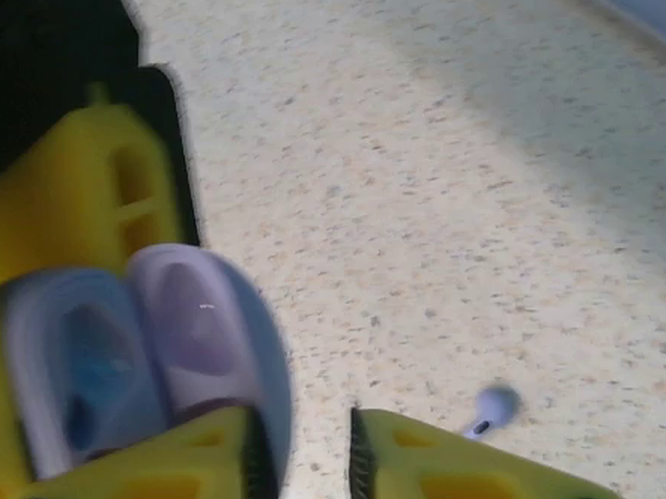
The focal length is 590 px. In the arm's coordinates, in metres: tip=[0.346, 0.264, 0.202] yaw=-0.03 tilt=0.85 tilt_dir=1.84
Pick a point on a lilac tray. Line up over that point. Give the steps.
Lilac tray: pixel (660, 0)
Going straight down, the gripper lands at: (307, 438)
Offset right in the picture ≈ 0.121 m
Offset up in the picture ≈ 0.194 m
Picture right, in the arm's axes = (cos(yaw), sin(yaw)) = (cos(-0.03), sin(-0.03)) = (1.000, -0.030)
Picture up, in the arm's axes = (-sin(yaw), cos(yaw)) = (0.030, 1.000)
Move = offset right × picture right + offset up × picture up = 0.121 × (1.000, -0.030) + 0.194 × (0.030, 1.000) = (0.127, 0.190) m
Target = tip + move = (0.346, 0.264) + (0.127, 0.190) = (0.473, 0.454) m
Distance to move = √(0.127² + 0.190²) = 0.229 m
Lined up before moving (within 0.02 m)? 0.229 ≥ 0.02, so no
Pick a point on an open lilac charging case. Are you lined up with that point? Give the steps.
Open lilac charging case: pixel (86, 371)
Going straight down, the gripper lands at: (307, 438)
Offset right in the picture ≈ -0.025 m
Offset up in the picture ≈ 0.009 m
Picture right, in the arm's axes = (cos(yaw), sin(yaw)) = (cos(-0.03), sin(-0.03)) = (1.000, -0.030)
Picture up, in the arm's axes = (-sin(yaw), cos(yaw)) = (0.030, 1.000)
Move = offset right × picture right + offset up × picture up = -0.025 × (1.000, -0.030) + 0.009 × (0.030, 1.000) = (-0.025, 0.010) m
Target = tip + move = (0.346, 0.264) + (-0.025, 0.010) = (0.321, 0.274) m
Distance to move = √((-0.025)² + 0.010²) = 0.027 m
Lined up (within 0.02 m)? 0.027 ≥ 0.02, so no
